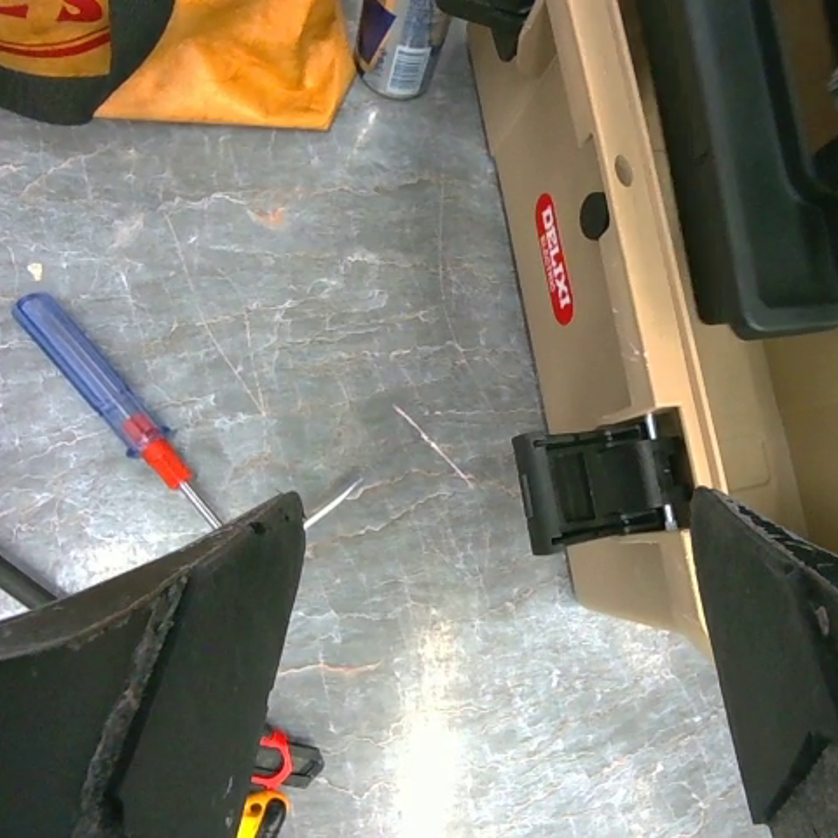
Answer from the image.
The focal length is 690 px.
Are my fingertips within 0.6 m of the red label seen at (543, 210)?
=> Yes
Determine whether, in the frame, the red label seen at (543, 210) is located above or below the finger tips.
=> Above
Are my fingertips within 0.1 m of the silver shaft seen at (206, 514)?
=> No
